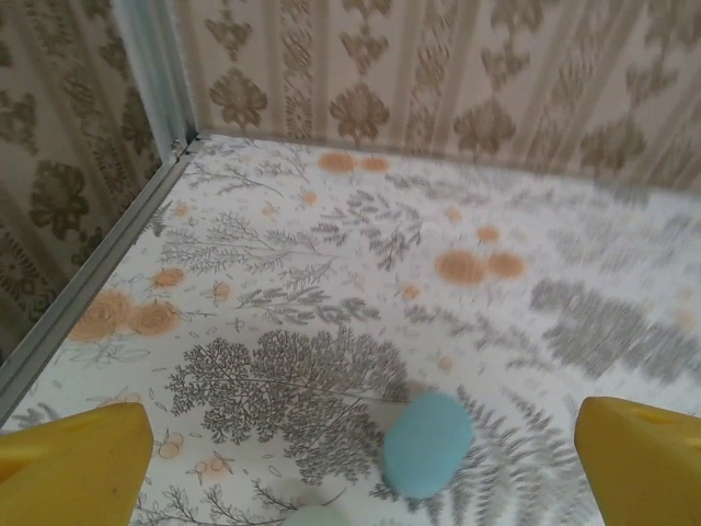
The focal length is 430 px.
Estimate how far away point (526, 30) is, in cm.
40.2
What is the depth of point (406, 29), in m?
0.417
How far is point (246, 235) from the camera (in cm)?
37.4
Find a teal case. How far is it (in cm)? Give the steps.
Position in the image: (427, 444)
Endpoints: (395, 490), (458, 400)
Size in the image = √((458 - 395)² + (490 - 400)²) = 110 px
Actual size ≈ 6.2 cm
Distance from the camera = focal length · actual size / size in the image = 430 · 6.2 / 110 = 24.2 cm
